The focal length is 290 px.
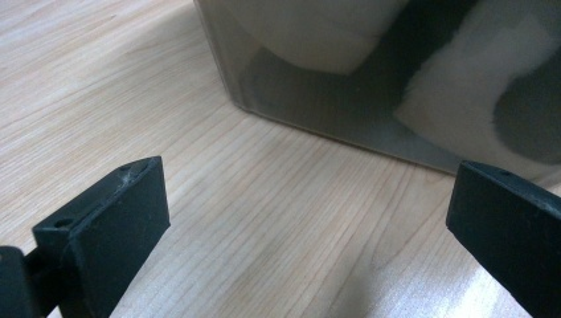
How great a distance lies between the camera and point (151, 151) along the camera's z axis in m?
0.166

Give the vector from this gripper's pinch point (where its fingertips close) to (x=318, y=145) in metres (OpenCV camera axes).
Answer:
(0.012, -0.015, 0.055)

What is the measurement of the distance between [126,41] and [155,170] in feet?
0.639

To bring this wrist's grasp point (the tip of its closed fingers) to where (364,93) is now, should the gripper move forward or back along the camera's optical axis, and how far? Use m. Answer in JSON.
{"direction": "forward", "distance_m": 0.018}

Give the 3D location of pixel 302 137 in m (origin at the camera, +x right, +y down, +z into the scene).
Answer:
(0.014, -0.013, 0.171)

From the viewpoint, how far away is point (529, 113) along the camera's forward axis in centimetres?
10.6

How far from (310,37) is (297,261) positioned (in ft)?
0.322

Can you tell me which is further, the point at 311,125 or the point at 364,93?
the point at 311,125

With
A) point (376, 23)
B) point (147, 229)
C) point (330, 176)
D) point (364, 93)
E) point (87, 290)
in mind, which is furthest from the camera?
point (330, 176)

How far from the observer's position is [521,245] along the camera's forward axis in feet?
0.224

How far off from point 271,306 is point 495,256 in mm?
84

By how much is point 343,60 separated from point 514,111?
6.8 centimetres

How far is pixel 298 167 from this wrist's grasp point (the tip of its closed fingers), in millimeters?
47

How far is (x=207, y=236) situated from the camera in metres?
0.138

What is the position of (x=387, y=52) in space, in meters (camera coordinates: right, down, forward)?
(0.042, -0.041, 0.110)

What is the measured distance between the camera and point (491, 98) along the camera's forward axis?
0.356ft

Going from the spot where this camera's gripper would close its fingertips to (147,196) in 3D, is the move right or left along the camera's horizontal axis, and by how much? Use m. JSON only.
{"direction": "left", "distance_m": 0.047}

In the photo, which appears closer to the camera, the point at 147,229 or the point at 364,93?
the point at 147,229

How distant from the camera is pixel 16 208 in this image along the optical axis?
14.7cm

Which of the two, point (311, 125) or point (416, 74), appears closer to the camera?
point (416, 74)

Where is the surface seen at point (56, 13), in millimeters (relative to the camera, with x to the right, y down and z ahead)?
(-198, -128, 252)

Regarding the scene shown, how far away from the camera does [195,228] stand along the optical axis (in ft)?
0.459

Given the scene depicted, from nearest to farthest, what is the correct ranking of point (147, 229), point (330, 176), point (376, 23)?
point (147, 229) < point (376, 23) < point (330, 176)

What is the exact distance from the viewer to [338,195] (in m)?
0.150

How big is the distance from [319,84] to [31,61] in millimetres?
223

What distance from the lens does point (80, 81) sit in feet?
0.661

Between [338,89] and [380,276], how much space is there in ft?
0.286
